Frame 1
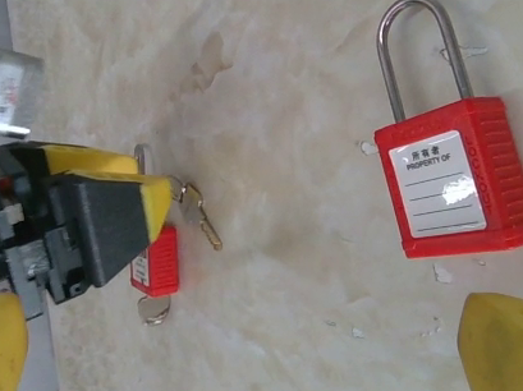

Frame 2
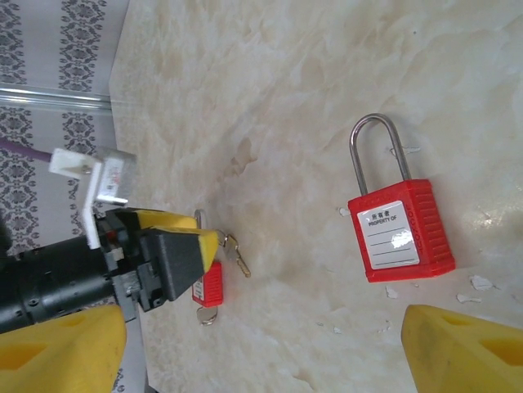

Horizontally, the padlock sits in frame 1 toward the right.
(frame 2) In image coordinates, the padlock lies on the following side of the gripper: right.
